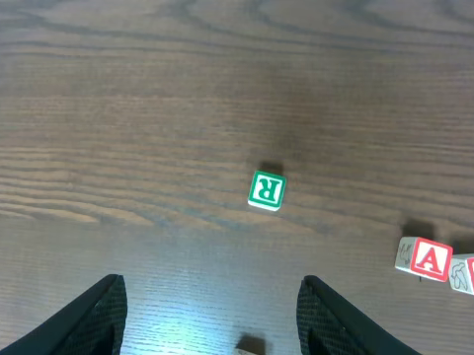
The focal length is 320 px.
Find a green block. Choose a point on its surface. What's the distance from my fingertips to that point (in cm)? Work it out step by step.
Where the fingertips would meet: pixel (205, 291), depth: about 9.5 cm
Green block: pixel (269, 182), depth: about 29.5 cm
Ahead = object depth - fingertip depth = 29.5 - 9.5 = 20.0 cm
Right of the fingertips: about 5.6 cm
Down from the fingertips: about -2.9 cm
Distance = sqrt(ahead^2 + right^2 + down^2) = sqrt(20.0^2 + 5.6^2 + (-2.9)^2) = 21.0 cm
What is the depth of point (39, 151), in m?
0.36
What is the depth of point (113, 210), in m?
0.34
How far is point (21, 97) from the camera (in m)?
0.38
